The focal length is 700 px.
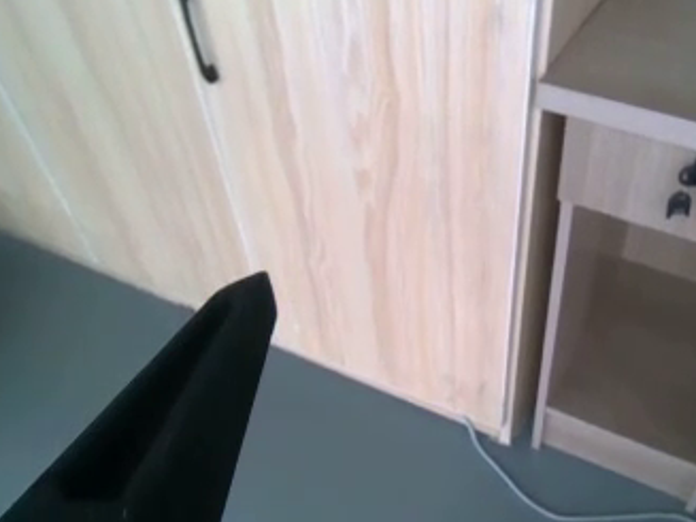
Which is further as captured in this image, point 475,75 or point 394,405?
point 394,405

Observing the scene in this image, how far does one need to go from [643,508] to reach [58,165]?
1064mm

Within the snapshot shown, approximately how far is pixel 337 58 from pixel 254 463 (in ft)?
2.192

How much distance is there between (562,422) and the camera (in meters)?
1.002

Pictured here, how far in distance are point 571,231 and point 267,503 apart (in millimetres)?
642

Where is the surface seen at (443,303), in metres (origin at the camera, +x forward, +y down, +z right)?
(0.904, 0.056, 0.129)

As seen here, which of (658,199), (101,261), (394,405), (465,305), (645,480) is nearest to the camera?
(658,199)

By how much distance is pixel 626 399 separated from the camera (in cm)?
98.6

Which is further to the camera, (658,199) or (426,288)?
(426,288)

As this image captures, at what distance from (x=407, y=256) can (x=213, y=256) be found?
375mm

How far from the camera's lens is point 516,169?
2.318ft

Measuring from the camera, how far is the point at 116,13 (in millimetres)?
896

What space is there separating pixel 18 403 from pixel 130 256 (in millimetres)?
314

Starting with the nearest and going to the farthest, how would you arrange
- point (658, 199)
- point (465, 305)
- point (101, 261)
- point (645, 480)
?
1. point (658, 199)
2. point (465, 305)
3. point (645, 480)
4. point (101, 261)

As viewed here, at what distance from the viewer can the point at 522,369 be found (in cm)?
94.0

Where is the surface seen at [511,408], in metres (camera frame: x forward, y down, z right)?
(0.985, 0.216, 0.242)

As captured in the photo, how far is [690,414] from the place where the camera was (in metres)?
0.952

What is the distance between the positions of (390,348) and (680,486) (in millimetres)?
482

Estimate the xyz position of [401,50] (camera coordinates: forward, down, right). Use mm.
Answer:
(697, -204, 56)

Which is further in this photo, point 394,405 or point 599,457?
point 394,405

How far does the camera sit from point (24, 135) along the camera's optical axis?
121.2 centimetres

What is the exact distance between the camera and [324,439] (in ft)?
3.741

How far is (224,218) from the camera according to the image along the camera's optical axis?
3.451 feet
